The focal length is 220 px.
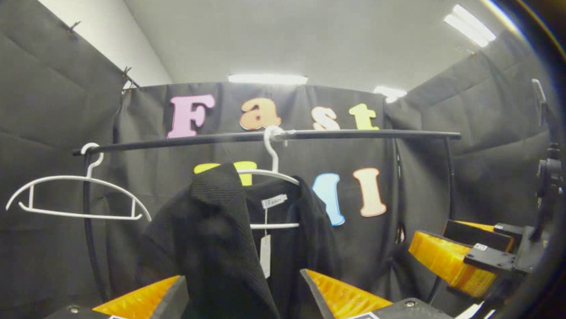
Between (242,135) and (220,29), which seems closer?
(242,135)

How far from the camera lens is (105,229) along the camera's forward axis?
812 mm

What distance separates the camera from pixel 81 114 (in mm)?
750

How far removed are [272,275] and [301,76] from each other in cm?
308.1

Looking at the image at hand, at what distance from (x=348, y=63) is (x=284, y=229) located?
2.889m

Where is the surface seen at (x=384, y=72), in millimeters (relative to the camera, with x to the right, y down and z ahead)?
(1511, -1377, 2625)

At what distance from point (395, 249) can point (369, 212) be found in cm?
26.9

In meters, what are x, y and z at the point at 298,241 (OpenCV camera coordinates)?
(0.035, 0.171, 0.377)

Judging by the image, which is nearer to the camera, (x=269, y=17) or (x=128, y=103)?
(x=128, y=103)

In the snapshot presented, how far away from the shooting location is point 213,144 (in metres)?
1.165

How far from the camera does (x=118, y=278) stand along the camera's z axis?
73.8 centimetres

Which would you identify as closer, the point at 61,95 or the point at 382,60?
the point at 61,95

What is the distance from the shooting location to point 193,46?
7.646 ft

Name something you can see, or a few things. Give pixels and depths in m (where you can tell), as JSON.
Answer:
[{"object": "black garment", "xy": [221, 246], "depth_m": 0.229}, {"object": "empty white hanger", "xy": [78, 181]}, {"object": "black rail", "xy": [350, 134], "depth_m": 0.412}]

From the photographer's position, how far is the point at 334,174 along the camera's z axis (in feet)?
3.826

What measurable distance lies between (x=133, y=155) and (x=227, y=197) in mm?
1121

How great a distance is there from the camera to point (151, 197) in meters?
1.008

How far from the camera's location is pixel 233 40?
2.313m
